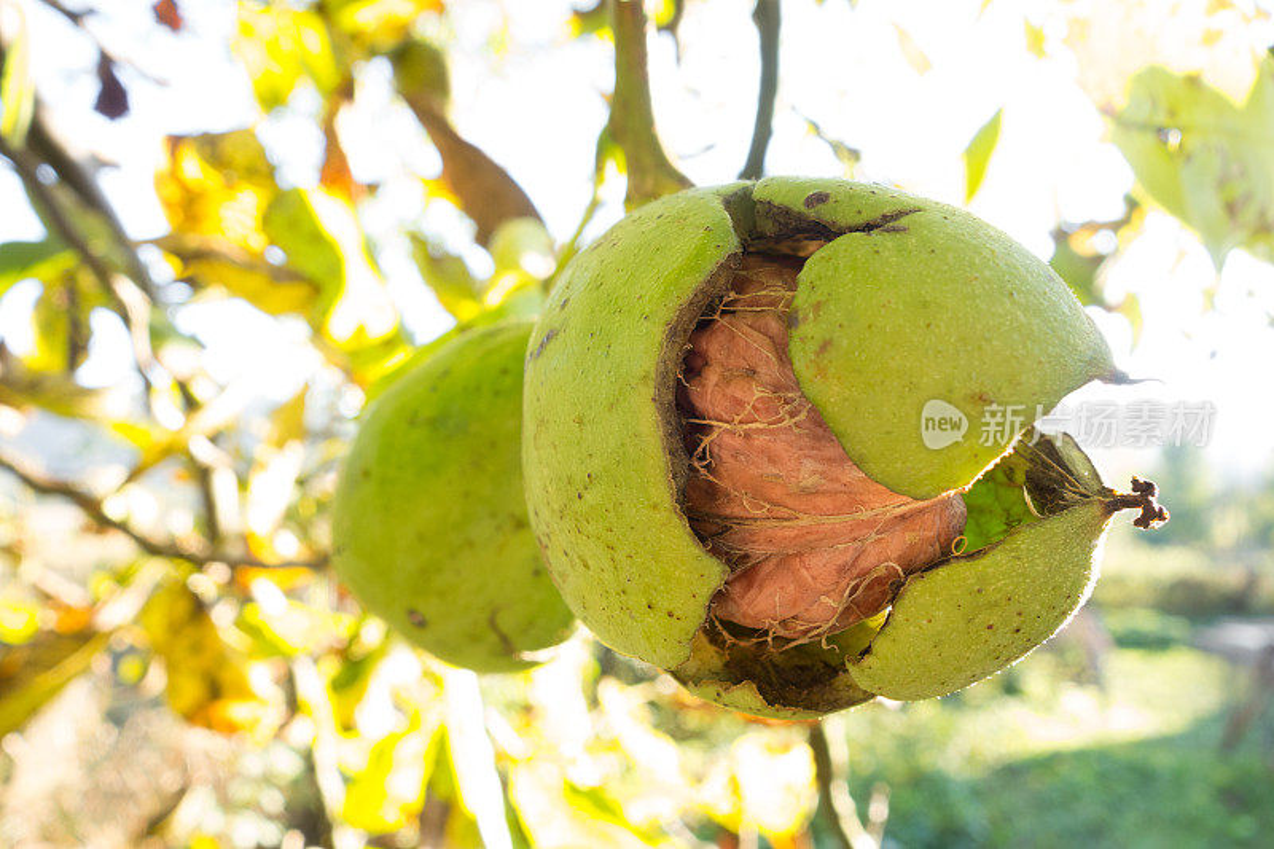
depth to the brown nut inside husk seen at (789, 480) - 9 centimetres
the brown nut inside husk seen at (789, 480) aperture needed - 3 centimetres
